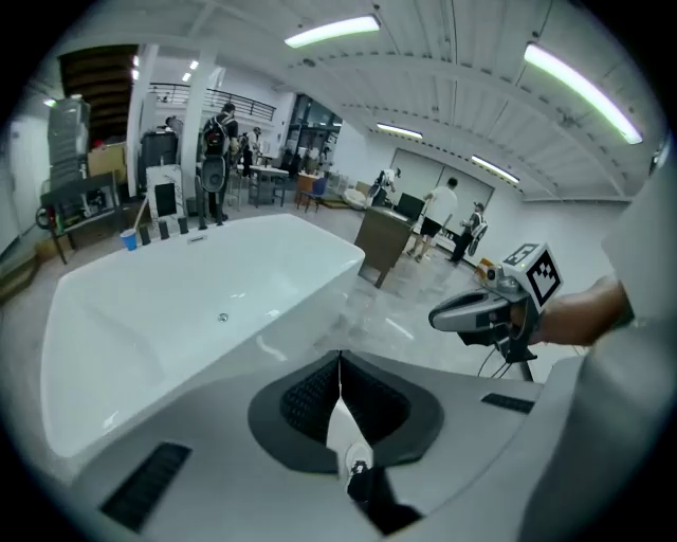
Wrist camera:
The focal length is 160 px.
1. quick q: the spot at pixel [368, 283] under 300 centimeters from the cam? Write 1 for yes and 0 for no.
1
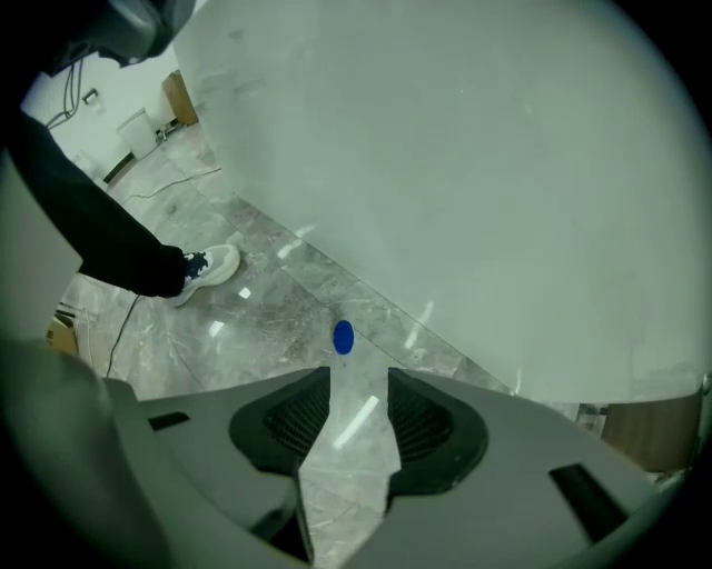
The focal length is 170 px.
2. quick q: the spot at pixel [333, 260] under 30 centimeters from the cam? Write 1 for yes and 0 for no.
0
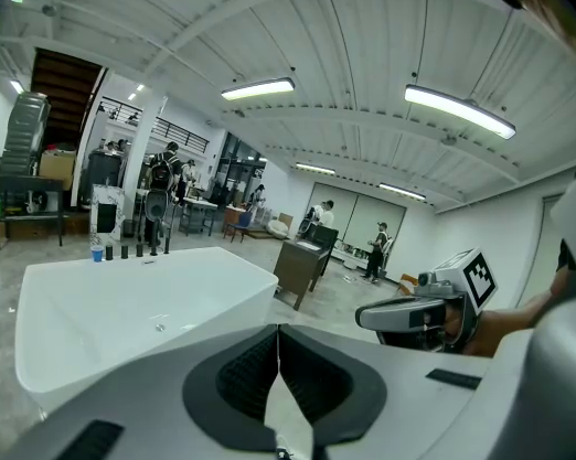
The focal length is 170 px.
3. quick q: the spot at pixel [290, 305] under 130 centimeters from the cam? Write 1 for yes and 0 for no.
0
